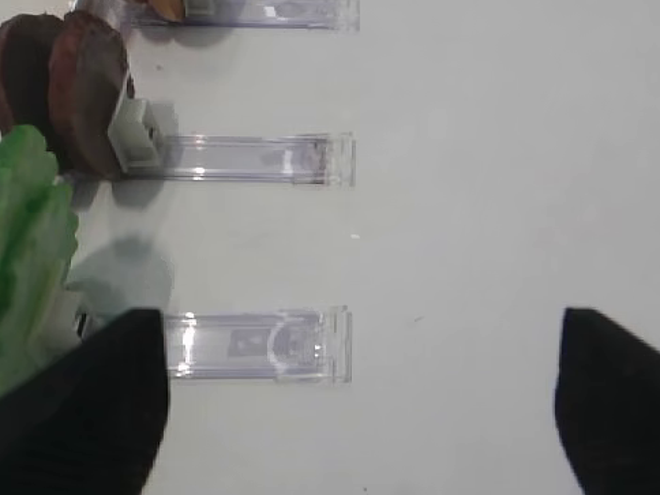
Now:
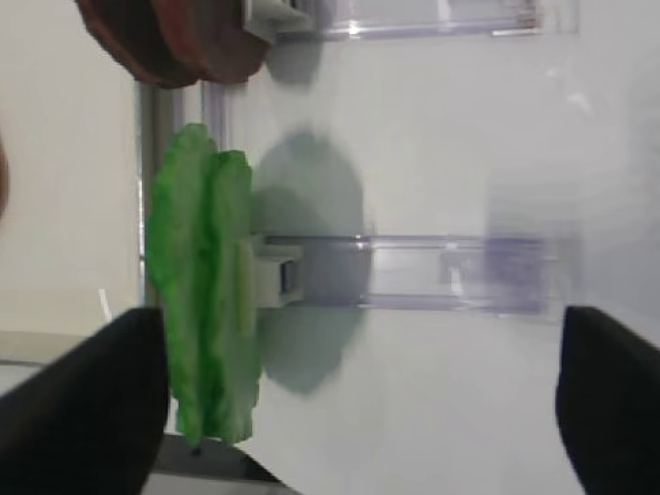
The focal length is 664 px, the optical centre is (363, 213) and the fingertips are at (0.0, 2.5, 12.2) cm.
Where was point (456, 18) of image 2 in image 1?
[270, 173]
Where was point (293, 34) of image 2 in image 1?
[141, 171]
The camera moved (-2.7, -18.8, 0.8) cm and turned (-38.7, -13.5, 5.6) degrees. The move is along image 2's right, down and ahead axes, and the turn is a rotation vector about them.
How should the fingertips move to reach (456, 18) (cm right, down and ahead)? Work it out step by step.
In image 1: (270, 173)
Lens distortion: small
Without the rotation = (270, 173) rotated by (38.7, 13.5, -5.6) degrees = (397, -381)
Parallax in y = -381 - 18 = -399 px
Pixels from centre = -381 - 213 = -594 px
Depth = (focal length * move down - pixels from centre * move ahead) / parallax = (664 * (-18.8) - (-594) * 0.8) / (-399) = (-12483.2 - (-475.2)) / (-399) = -12008 / (-399) = 30.1 cm
Right of the camera = (x - centre x) * depth / focal length = (456 - 363) * 30.1 / 664 = 4.2 cm
Down from the camera = (y - centre y) * depth / focal length = (18 - 213) * 30.1 / 664 = -8.8 cm
From the fingertips = (right, down, depth) - fingertips = (4.2, -8.8, 30.1) - (0.0, 2.5, 12.2) = (4.2, -11.3, 17.9) cm
Would the fingertips close on that exact spot? no
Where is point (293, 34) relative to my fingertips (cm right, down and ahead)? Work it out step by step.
In image 1: (141, 171)
Lens distortion: small
Without the rotation = (141, 171) rotated by (38.7, 13.5, -5.6) degrees = (238, -347)
Parallax in y = -347 - 34 = -381 px
Pixels from centre = -347 - 213 = -560 px
Depth = (focal length * move down - pixels from centre * move ahead) / parallax = (664 * (-18.8) - (-560) * 0.8) / (-381) = (-12483.2 - (-448)) / (-381) = -12035.2 / (-381) = 31.6 cm
Right of the camera = (x - centre x) * depth / focal length = (293 - 363) * 31.6 / 664 = -3.3 cm
Down from the camera = (y - centre y) * depth / focal length = (34 - 213) * 31.6 / 664 = -8.5 cm
From the fingertips = (right, down, depth) - fingertips = (-3.3, -8.5, 31.6) - (0.0, 2.5, 12.2) = (-3.3, -11.0, 19.4) cm
Would the fingertips close on that exact spot? no
